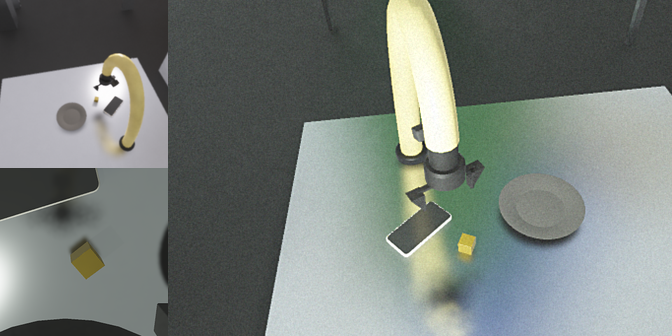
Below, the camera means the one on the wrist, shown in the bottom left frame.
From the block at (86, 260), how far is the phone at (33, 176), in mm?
119

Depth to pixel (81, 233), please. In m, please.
0.281

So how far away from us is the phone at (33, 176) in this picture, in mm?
245

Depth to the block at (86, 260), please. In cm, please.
26.2

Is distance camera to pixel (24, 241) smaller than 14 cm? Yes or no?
No

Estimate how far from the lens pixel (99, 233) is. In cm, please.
28.3

